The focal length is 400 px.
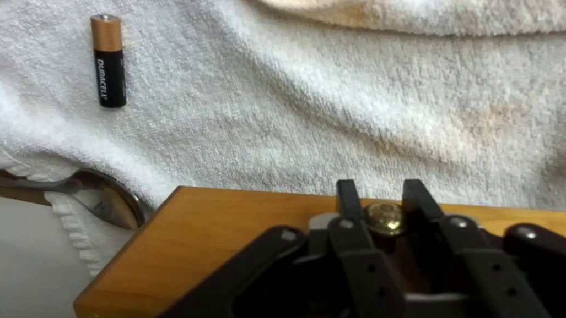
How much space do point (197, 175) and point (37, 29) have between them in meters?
0.12

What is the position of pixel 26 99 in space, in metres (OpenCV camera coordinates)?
(-0.157, -0.037, 0.260)

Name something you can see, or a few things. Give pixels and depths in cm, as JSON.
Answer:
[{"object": "small brass knob", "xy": [384, 219], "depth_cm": 14.3}, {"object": "Duracell battery", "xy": [109, 66], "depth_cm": 22.3}, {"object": "spoon", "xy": [111, 203], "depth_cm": 27.6}, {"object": "drawer", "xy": [191, 247], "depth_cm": 16.2}]

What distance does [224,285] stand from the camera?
100mm

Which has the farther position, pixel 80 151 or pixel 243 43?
pixel 80 151

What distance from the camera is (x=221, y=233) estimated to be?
6.58 inches

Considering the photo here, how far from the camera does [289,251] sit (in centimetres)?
11.3

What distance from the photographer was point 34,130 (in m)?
0.26

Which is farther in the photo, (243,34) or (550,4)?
(243,34)

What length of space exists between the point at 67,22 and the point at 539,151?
0.26 meters

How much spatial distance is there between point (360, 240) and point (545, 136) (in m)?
0.13

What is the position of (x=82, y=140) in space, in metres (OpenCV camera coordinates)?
(-0.122, -0.011, 0.257)

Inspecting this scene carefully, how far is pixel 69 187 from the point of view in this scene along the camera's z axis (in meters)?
0.28

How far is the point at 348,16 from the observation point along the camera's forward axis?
0.18 m

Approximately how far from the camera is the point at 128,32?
0.728 feet

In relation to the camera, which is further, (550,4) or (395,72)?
(395,72)

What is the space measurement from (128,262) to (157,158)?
0.11 m

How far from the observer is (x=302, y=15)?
0.19 m
